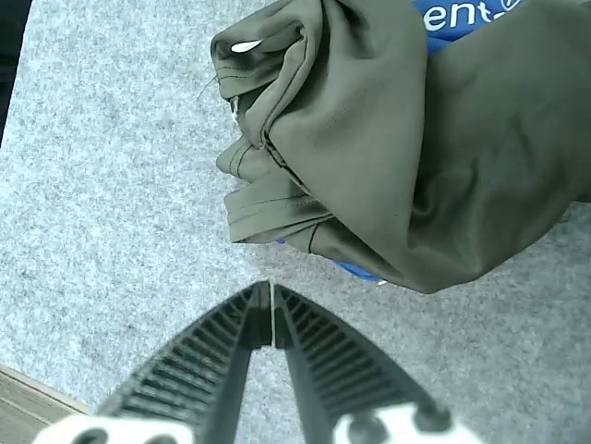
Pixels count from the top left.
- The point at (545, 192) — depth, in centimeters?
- The depth is 19.6 centimeters.
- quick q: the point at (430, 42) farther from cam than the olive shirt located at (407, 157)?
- Yes
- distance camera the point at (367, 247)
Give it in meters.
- Close to 0.211 meters.
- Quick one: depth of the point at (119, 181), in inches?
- The depth is 12.7 inches.
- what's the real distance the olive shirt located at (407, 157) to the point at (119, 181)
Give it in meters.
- The distance is about 0.234 meters.
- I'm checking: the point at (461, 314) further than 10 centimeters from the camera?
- Yes
